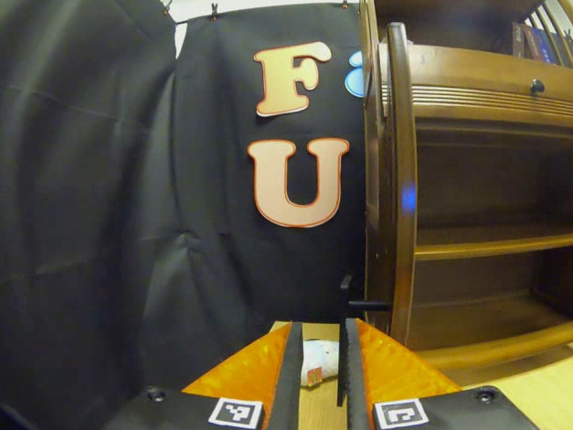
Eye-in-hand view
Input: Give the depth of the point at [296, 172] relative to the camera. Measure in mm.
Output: Maybe 926 mm.
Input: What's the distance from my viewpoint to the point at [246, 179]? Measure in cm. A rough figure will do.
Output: Maybe 97 cm.
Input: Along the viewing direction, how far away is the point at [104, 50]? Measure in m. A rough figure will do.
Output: It's 0.53 m away.
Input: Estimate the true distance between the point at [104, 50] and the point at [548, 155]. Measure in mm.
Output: roughly 1276 mm
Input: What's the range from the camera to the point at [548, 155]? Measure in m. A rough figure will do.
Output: I'd say 0.58 m.
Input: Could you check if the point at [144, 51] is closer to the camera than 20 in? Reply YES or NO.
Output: NO.
